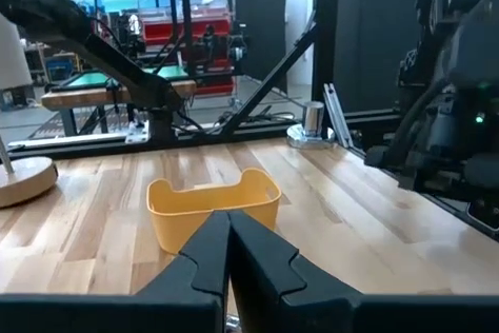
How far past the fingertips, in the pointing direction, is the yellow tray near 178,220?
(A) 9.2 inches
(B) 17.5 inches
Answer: (A) 9.2 inches
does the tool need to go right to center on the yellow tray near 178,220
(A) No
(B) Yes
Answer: (A) No
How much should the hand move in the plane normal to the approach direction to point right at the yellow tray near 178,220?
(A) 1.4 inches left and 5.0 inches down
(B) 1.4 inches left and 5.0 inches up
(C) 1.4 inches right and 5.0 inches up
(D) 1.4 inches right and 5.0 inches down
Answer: (A) 1.4 inches left and 5.0 inches down
